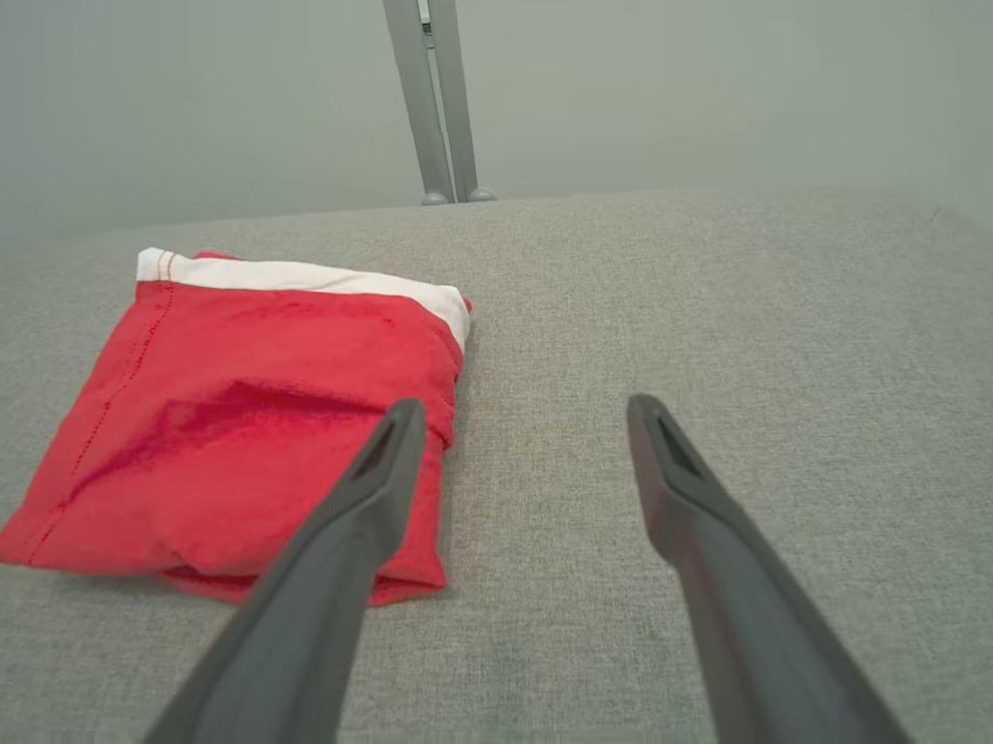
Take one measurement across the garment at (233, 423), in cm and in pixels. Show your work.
Actual size ≈ 14.9 cm
Edges: (216, 597), (249, 261)
Size in pixels = sqrt((249 - 216)^2 + (597 - 261)^2) = 338 px
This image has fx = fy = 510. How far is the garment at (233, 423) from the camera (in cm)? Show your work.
Depth = focal length * actual size / size in pixels = 510 * 14.9 / 338 = 22.5 cm
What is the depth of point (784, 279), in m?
0.30
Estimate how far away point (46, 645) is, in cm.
18.7
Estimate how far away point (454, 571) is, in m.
0.20
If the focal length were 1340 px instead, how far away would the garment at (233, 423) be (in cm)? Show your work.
Depth = focal length * actual size / size in pixels = 1340 * 14.9 / 338 = 59.1 cm
